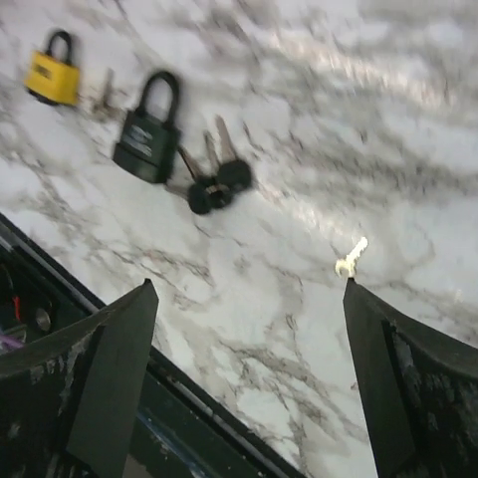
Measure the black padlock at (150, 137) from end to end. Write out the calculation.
Real span ≈ 8.6 cm
Opposite edges: (136, 176), (174, 77)
Span in pixels = √((174 − 136)² + (176 − 77)²) = 106 px
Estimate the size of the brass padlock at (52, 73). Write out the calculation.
Real span ≈ 6.8 cm
Opposite edges: (50, 103), (56, 31)
Span in pixels = √((56 − 50)² + (103 − 31)²) = 72 px
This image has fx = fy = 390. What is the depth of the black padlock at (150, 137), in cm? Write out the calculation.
Depth = focal length × real span / span in pixels = 390 × 8.6 / 106 = 31.6 cm
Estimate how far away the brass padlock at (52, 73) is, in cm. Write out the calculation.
Depth = focal length × real span / span in pixels = 390 × 6.8 / 72 = 36.8 cm
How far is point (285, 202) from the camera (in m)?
0.29
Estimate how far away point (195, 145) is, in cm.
32.7
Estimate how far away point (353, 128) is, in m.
0.26
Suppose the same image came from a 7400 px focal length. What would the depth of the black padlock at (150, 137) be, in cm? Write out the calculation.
Depth = focal length × real span / span in pixels = 7400 × 8.6 / 106 = 600.4 cm
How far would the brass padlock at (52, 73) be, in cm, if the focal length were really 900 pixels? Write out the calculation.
Depth = focal length × real span / span in pixels = 900 × 6.8 / 72 = 85.0 cm
